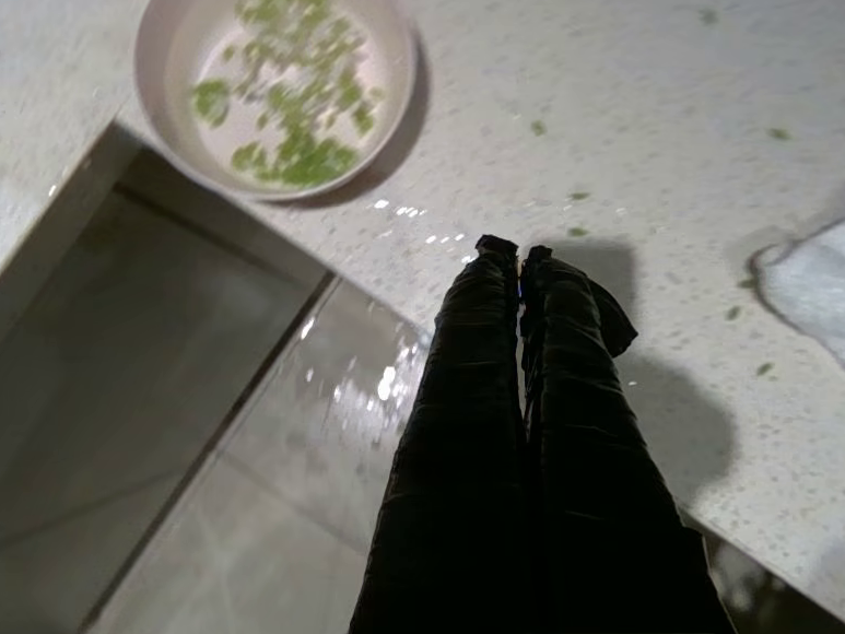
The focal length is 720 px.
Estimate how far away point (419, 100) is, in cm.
34.7
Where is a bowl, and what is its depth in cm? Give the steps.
Location: (197, 37)
Endpoints: (139, 29), (408, 97)
Apparent span = √((408 − 139)² + (97 − 29)²) = 277 px
Physical span ≈ 11.9 cm
Distance = focal length × physical span ÷ apparent span = 720 × 11.9 ÷ 277 = 30.9 cm
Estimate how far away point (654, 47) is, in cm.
34.9
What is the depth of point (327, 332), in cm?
123.6
